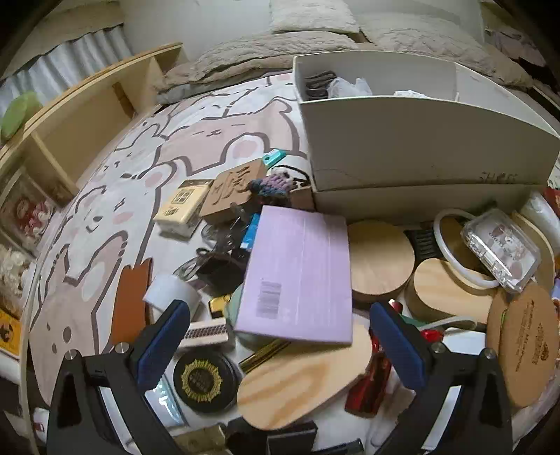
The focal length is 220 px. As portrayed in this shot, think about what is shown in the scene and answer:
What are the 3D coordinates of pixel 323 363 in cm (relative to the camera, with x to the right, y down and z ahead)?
(2.6, 6.9, 10.5)

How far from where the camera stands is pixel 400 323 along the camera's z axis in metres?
0.079

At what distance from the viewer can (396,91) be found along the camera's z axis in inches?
10.12

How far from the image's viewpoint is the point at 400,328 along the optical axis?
7.6 cm

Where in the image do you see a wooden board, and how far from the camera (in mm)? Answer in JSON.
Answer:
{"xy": [308, 377], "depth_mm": 102}

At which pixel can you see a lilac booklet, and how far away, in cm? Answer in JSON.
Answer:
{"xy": [300, 273], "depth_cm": 12.7}

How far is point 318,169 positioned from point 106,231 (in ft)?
1.099

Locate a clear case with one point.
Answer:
[500,248]

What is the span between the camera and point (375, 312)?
0.099 m

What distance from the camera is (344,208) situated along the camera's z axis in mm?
163

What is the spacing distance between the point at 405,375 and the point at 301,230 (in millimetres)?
111

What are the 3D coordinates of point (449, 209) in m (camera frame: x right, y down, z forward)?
(0.151, -0.027, 0.143)

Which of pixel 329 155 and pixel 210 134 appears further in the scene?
pixel 210 134

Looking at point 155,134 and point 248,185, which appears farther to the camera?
point 155,134

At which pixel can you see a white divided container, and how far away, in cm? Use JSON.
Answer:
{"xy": [420, 139], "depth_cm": 10.6}

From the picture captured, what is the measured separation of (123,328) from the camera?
0.484 feet

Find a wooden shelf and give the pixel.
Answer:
[87,112]

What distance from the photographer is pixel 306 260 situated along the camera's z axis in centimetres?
13.2

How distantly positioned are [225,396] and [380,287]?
0.126 metres

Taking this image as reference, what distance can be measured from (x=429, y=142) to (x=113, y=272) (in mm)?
347

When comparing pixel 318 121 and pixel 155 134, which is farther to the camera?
pixel 155 134

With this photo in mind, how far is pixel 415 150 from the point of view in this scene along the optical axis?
0.372ft
